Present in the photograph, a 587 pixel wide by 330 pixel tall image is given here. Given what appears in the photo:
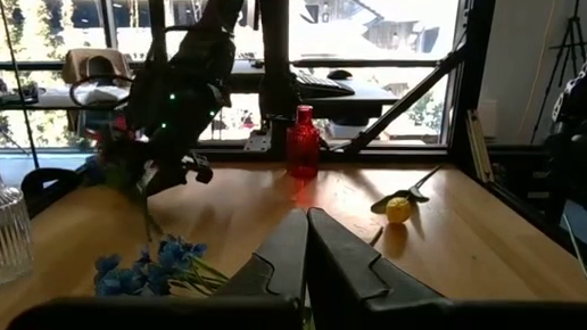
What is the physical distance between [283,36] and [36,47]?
11.199ft

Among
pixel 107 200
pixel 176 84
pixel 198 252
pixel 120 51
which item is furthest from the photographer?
pixel 120 51

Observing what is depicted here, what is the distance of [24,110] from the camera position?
1.832 m

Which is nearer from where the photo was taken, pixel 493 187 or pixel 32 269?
pixel 32 269

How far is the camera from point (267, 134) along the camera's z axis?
33.00 inches

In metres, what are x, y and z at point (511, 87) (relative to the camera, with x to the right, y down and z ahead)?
(1.875, -0.674, 3.249)

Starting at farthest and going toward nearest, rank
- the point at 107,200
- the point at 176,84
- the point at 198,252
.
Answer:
the point at 107,200 > the point at 176,84 > the point at 198,252

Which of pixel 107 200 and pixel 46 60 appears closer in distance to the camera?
pixel 107 200

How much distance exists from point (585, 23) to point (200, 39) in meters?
3.771

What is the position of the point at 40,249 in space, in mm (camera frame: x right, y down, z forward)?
(-308, 103, 429)

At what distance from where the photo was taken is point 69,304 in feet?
0.112

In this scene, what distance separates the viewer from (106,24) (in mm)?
3125

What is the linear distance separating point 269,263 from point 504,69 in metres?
3.710

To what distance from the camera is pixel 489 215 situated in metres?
0.553

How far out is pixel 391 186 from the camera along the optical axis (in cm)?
64.9

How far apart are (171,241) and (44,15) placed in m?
3.600

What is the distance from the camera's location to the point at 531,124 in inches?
131.99

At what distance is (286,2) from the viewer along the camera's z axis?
2.064ft

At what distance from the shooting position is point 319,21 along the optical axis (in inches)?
130.13

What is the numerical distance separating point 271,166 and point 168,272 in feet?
1.309

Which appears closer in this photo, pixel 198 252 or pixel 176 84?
pixel 198 252

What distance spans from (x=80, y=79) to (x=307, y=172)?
8.974ft

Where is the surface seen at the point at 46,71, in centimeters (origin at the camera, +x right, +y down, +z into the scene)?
(-222.8, -84.4, 315.8)
